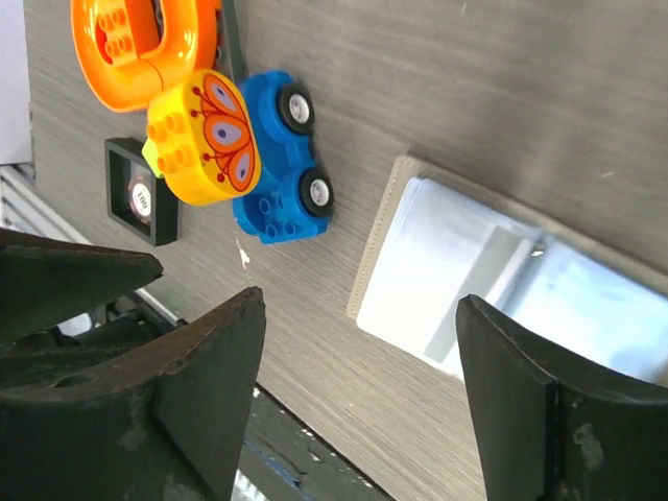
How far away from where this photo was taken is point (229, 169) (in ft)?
0.755

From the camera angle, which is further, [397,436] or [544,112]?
[397,436]

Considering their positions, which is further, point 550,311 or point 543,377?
point 550,311

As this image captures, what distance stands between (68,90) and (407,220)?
369 mm

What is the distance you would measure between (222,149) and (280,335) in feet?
0.515

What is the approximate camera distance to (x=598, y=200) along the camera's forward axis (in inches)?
7.21

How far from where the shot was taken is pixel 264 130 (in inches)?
9.77

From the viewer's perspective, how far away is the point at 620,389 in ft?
0.221

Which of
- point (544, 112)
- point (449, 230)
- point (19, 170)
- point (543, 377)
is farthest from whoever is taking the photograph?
point (19, 170)

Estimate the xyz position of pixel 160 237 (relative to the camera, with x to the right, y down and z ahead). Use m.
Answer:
(-0.139, -0.011, 0.375)

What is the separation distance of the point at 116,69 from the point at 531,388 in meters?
0.337

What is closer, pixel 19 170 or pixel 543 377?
pixel 543 377

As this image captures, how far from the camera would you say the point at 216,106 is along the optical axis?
22.8cm

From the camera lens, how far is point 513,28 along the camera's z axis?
0.614ft

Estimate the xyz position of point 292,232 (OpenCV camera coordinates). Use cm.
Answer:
(-2.4, -1.1, 27.0)

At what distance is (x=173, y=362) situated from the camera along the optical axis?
8.9 centimetres

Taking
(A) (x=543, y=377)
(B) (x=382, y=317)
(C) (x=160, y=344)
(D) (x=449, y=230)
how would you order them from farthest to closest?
(B) (x=382, y=317) > (D) (x=449, y=230) > (C) (x=160, y=344) > (A) (x=543, y=377)

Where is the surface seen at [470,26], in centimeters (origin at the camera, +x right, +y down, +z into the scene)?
(6.1, -10.1, 19.8)

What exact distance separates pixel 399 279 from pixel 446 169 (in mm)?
61

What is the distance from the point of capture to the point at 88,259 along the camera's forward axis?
0.203m

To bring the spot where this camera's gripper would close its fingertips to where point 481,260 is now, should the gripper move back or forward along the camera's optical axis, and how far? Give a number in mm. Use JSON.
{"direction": "forward", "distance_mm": 60}

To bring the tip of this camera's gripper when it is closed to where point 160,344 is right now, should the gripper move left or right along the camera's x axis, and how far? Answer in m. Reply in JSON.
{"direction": "left", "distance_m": 0.046}

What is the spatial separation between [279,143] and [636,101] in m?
0.172

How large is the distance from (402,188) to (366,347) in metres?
0.107

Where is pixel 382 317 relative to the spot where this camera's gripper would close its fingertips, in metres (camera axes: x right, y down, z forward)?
(0.019, 0.020, 0.101)

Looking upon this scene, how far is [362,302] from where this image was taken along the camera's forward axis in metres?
0.254

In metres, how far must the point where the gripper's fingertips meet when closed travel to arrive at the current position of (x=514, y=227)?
0.092
